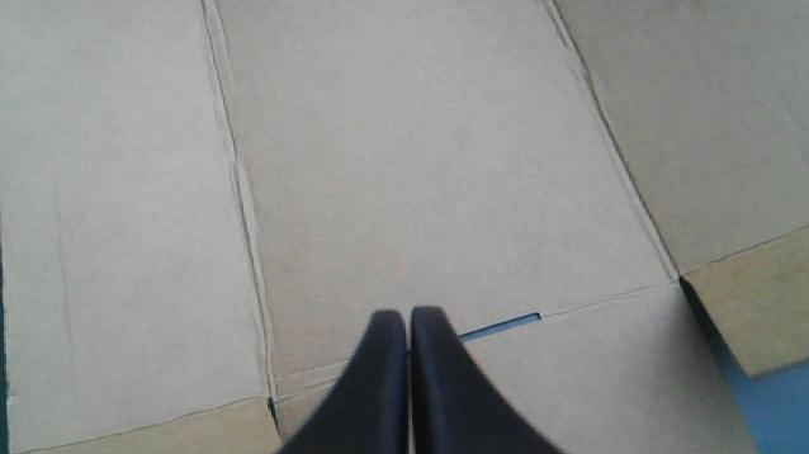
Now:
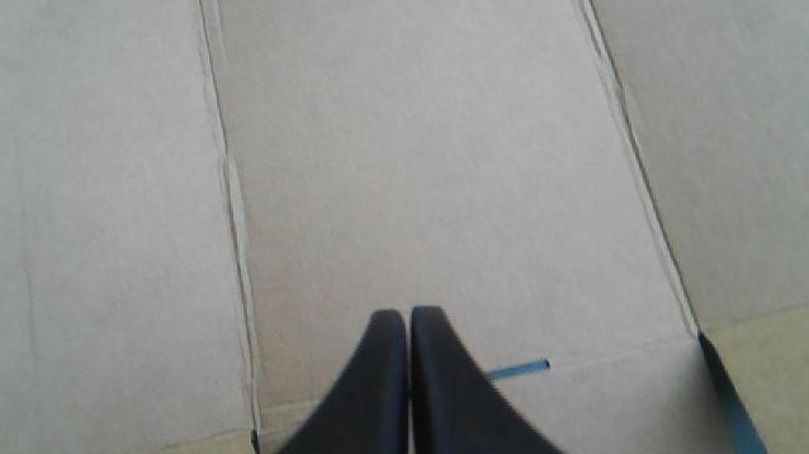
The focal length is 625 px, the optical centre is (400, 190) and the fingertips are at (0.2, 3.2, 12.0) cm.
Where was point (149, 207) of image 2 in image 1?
[168, 207]
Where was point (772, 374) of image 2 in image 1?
[741, 295]
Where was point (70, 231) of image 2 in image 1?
[99, 230]
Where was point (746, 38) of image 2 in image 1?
[694, 14]
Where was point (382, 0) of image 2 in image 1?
[368, 20]
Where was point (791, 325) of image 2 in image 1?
[760, 255]
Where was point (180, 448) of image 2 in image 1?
[202, 412]
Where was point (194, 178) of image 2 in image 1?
[208, 181]
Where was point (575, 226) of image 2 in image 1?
[555, 193]
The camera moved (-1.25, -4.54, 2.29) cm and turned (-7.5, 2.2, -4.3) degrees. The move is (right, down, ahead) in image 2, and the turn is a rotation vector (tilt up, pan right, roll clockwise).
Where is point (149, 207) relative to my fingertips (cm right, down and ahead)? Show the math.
Match in image 1: (168, 207)
Lens distortion: small
Corrected for the turn = (168, 207) rotated by (7.5, -2.2, 4.3) degrees = (141, 106)
Disparity in y = 106 − 207 = -101 px
Pixels from centre = 106 − 190 = -84 px
Depth = (focal length × move down − pixels from centre × move ahead) / disparity = (625 × (-4.54) − (-84) × 2.29) / (-101) = (-2837.5 − (-192.36)) / (-101) = -2645.14 / (-101) = 26.2 cm
Right of the camera = (x − centre x) × depth / focal length = (149 − 400) × 26.2 / 625 = -10.5 cm
Down from the camera = (y − centre y) × depth / focal length = (207 − 190) × 26.2 / 625 = 0.7 cm
From the fingertips = (right, down, depth) − fingertips = (-10.5, 0.7, 26.2) − (0.2, 3.2, 12.0) = (-10.7, -2.5, 14.2) cm
Between the fingers? no
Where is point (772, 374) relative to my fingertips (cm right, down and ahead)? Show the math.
Match in image 1: (741, 295)
Lens distortion: small
Corrected for the turn = (741, 295) rotated by (7.5, -2.2, 4.3) degrees = (700, 234)
Disparity in y = 234 − 374 = -140 px
Pixels from centre = 234 − 190 = 44 px
Depth = (focal length × move down − pixels from centre × move ahead) / disparity = (625 × (-4.54) − 44 × 2.29) / (-140) = (-2837.5 − 100.76) / (-140) = -2938.26 / (-140) = 21.0 cm
Right of the camera ≈ 12.3 cm
Down from the camera ≈ 6.1 cm
From the fingertips = (right, down, depth) − fingertips = (12.3, 6.1, 21.0) − (0.2, 3.2, 12.0) = (12.1, 2.9, 9.0) cm
Between the fingers? no
